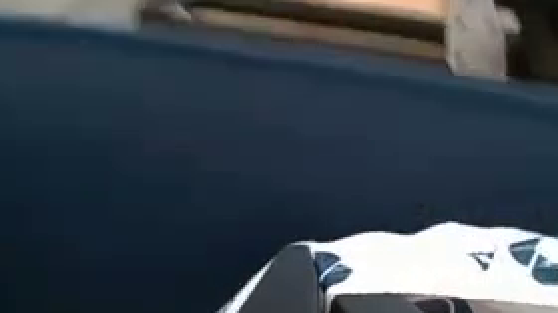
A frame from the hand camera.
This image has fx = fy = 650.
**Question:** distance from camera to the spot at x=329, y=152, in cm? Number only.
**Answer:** 24.9

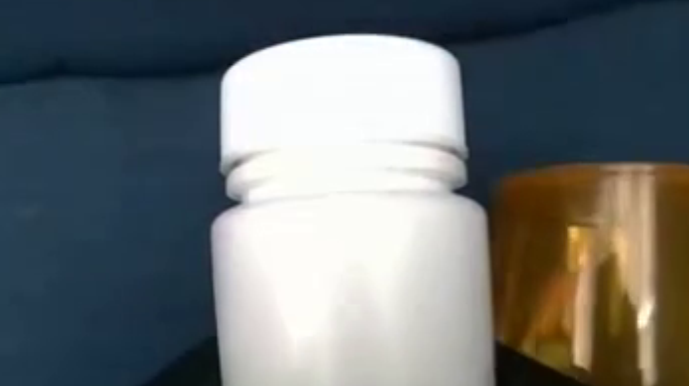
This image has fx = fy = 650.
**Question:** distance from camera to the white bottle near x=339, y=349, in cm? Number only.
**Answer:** 7.7

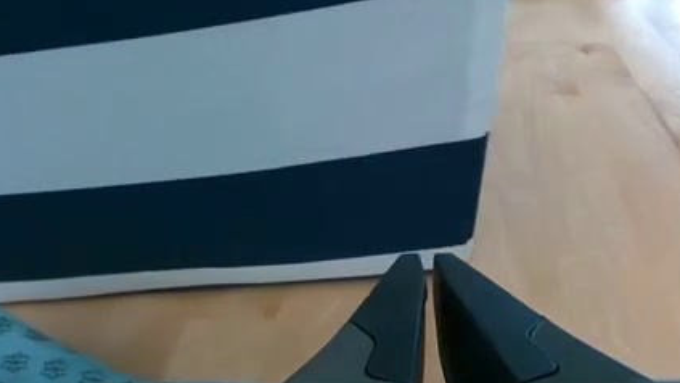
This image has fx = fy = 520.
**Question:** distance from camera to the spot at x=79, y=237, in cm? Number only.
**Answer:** 22.8

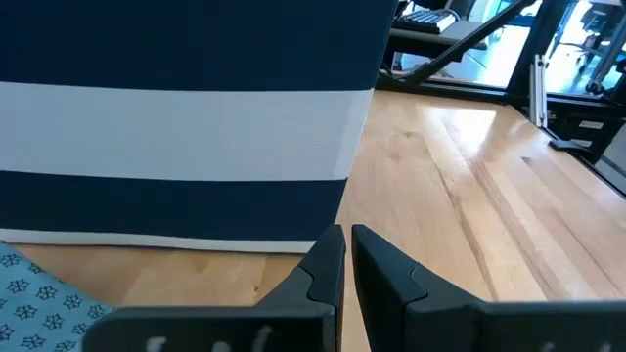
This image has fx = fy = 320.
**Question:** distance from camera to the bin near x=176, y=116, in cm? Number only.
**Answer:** 15.9

